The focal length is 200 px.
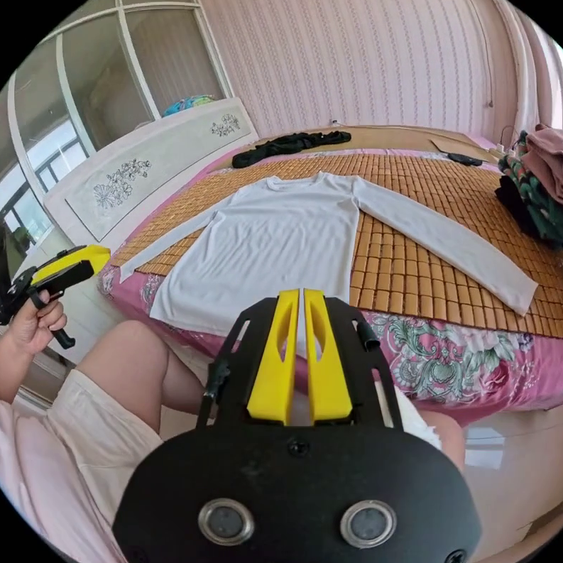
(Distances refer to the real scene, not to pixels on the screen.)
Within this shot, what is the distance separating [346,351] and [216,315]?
359mm

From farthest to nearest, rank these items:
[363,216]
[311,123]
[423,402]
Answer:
[311,123] → [363,216] → [423,402]

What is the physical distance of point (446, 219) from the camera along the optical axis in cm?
38.3

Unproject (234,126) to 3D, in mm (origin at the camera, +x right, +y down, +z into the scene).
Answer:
(-449, -1411, 1500)

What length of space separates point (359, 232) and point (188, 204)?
86.0 cm

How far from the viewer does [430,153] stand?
0.713 m

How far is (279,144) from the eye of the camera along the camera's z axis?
1.118 m

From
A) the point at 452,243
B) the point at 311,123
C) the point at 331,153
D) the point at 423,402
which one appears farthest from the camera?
the point at 311,123

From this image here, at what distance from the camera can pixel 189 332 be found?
42.0cm

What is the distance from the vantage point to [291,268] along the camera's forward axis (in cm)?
41.4

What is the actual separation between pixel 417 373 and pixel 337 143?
1284mm

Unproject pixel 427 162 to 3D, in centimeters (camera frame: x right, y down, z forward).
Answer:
(62.7, -53.4, 64.0)

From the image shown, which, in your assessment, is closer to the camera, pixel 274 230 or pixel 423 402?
pixel 423 402

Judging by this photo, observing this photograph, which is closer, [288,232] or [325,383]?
[325,383]

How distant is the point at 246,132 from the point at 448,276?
2.067 m

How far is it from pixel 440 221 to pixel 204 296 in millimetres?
592

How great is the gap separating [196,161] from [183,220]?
82.3 cm

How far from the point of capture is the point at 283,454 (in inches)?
1.59

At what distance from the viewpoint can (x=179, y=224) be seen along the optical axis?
2.541 feet

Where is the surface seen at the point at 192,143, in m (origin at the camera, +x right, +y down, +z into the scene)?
(-0.677, -1.020, 1.213)

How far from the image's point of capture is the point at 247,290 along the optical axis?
16.16 inches

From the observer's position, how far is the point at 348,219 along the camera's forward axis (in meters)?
0.473

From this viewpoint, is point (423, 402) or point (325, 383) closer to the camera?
point (325, 383)
